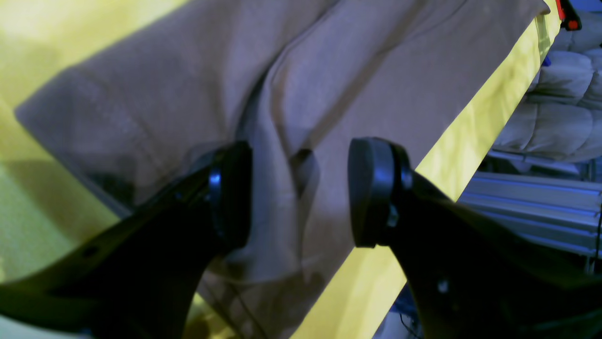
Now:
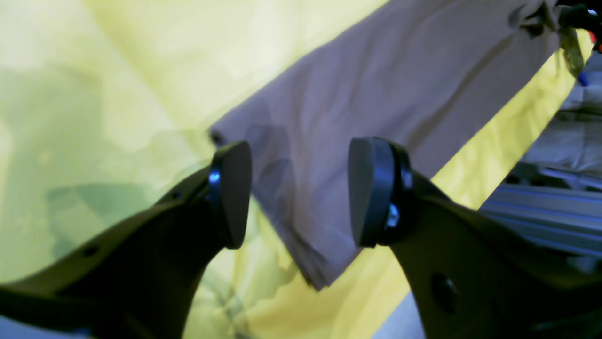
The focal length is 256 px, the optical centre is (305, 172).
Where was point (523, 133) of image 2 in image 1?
[496, 118]
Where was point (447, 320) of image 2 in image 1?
on the gripper
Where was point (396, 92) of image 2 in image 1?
[366, 62]
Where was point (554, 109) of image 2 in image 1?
[522, 92]
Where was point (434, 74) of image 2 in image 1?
[412, 41]
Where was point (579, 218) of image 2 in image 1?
[553, 209]
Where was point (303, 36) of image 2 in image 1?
out of view
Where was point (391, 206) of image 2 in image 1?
on the gripper
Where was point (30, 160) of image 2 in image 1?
out of view
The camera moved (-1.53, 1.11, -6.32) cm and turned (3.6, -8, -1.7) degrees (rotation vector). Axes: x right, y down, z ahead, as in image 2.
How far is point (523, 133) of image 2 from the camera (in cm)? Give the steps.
In image 1: (496, 118)
Lens distortion: small
Corrected for the turn = (496, 118) rotated by (-3.6, 8, 1.7) degrees = (557, 136)
Parallax in x = 557 - 523 = 34 px
Pixels from centre = 557 - 305 = 252 px
Depth = (focal length · move right - pixels from centre · move ahead) / parallax = (256 · (-1.53) - 252 · (-6.32)) / 34 = (-391.68 - (-1592.64)) / 34 = 1200.96 / 34 = 35.3 cm
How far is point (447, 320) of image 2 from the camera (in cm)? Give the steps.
In image 1: it moves with the camera, so can't triangulate
Depth ≈ 6.9 cm
